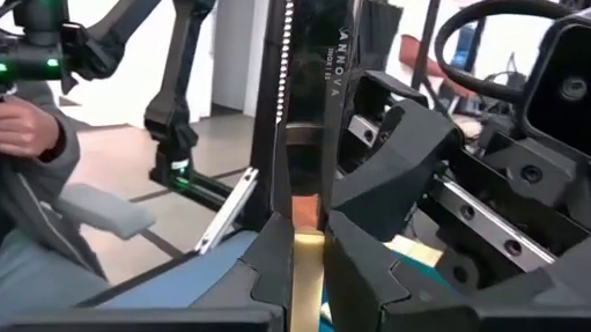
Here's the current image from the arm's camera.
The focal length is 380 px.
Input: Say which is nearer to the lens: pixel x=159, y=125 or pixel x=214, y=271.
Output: pixel x=214, y=271
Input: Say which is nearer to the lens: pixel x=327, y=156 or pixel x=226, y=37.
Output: pixel x=327, y=156
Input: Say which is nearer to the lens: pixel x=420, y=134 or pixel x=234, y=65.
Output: pixel x=420, y=134
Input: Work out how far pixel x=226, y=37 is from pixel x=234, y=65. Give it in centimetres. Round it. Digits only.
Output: 31
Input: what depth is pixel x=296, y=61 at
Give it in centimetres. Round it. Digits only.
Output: 9
